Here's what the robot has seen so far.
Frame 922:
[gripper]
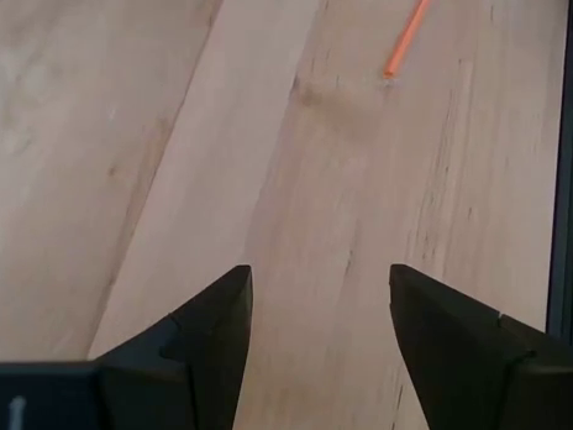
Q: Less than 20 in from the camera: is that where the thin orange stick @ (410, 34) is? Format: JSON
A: {"answer": true}
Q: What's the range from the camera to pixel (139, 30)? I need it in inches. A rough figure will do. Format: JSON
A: {"answer_in": 8}
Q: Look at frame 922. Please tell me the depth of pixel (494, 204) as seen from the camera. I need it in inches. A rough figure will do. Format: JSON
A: {"answer_in": 8}
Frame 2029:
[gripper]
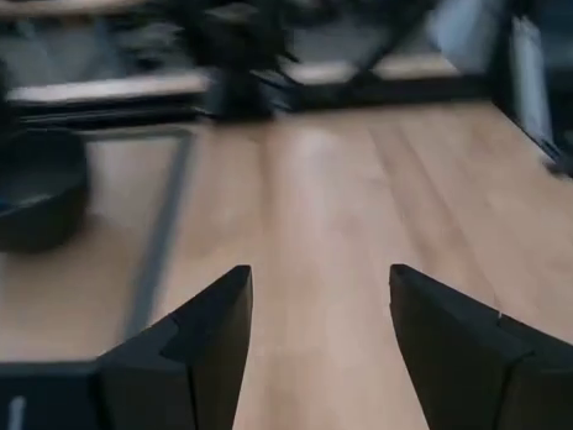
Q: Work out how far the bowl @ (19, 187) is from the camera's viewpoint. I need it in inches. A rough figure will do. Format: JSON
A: {"answer_in": 17}
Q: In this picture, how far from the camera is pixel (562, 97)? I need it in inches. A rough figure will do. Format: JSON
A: {"answer_in": 22}
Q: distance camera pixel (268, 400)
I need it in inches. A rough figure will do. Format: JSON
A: {"answer_in": 10}
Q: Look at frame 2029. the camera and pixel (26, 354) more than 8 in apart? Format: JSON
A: {"answer": true}
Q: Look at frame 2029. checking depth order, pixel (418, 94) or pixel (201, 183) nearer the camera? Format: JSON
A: {"answer": "pixel (201, 183)"}
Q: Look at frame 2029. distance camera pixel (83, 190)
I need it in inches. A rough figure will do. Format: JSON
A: {"answer_in": 14}
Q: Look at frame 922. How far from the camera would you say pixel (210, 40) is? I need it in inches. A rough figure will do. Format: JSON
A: {"answer_in": 8}
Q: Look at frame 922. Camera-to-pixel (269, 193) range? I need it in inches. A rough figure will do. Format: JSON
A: {"answer_in": 7}
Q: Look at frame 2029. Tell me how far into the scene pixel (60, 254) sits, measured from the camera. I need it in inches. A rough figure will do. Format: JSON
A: {"answer_in": 15}
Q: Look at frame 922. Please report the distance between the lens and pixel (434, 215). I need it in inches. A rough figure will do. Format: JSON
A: {"answer_in": 8}
